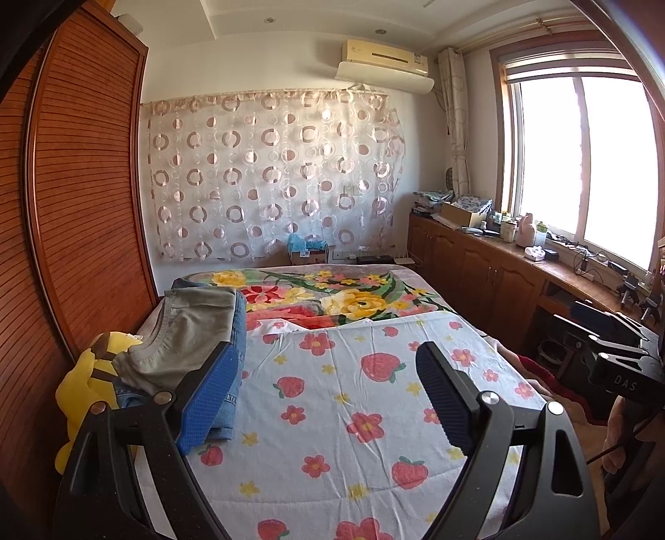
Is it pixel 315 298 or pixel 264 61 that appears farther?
pixel 264 61

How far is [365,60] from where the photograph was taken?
1.45m

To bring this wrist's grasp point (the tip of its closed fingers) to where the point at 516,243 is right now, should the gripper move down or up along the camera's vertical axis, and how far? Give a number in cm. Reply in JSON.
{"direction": "up", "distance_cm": 27.4}

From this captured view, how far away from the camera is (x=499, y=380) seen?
0.36 meters

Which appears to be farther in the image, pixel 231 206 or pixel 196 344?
pixel 231 206

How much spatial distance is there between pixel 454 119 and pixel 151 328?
8.021 ft

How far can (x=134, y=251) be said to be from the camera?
0.94 meters

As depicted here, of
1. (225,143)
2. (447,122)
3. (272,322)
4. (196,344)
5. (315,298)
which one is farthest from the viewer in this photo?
(447,122)

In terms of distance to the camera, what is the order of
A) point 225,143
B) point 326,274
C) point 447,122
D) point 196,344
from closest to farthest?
point 196,344 < point 326,274 < point 225,143 < point 447,122

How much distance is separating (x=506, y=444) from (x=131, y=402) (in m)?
0.35

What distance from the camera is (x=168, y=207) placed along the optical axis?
5.731 ft

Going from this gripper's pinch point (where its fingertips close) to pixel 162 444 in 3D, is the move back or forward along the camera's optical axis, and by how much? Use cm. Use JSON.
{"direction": "back", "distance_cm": 8.0}

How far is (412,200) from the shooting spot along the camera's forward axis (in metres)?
2.14

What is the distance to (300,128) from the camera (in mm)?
1752

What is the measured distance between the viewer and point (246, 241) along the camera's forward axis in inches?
79.18

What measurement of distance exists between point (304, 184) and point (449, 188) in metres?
1.28

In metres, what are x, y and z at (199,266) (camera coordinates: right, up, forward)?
(-1.066, 0.111, 1.988)

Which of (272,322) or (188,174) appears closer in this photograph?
(272,322)

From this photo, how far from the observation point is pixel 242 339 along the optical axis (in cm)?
36.5

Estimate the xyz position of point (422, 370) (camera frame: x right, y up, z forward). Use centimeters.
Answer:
(4.1, -3.9, 10.1)

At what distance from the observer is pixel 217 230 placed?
75.63 inches

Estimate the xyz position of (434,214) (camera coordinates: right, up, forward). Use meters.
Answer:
(0.868, 0.521, 1.904)

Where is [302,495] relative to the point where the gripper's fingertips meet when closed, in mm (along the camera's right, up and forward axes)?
(-27, -209, 83)

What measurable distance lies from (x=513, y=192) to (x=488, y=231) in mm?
425

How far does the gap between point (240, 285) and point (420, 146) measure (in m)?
1.89

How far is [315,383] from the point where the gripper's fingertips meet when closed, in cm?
28.5

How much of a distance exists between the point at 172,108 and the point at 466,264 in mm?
2532
